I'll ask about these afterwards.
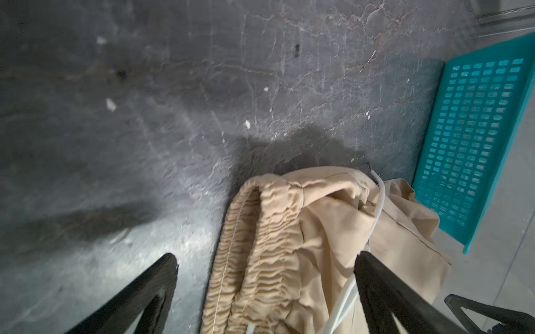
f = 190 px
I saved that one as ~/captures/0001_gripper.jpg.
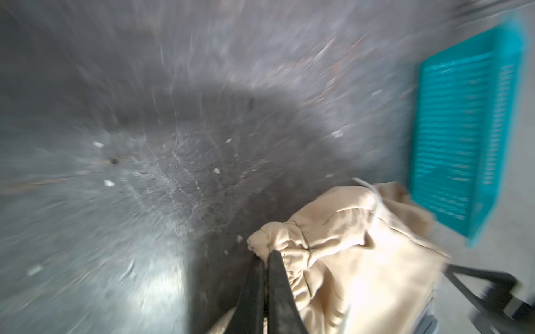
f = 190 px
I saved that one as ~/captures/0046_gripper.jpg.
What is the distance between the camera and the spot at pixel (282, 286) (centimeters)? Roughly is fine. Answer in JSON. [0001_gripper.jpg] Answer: {"result_cm": 14}
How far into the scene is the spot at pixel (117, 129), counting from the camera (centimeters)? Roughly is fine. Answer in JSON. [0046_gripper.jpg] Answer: {"result_cm": 12}
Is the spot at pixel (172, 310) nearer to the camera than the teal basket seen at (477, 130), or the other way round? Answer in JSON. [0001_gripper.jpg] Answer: {"result": "spot at pixel (172, 310)"}
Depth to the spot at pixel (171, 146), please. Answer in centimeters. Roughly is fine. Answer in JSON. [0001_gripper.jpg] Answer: {"result_cm": 10}
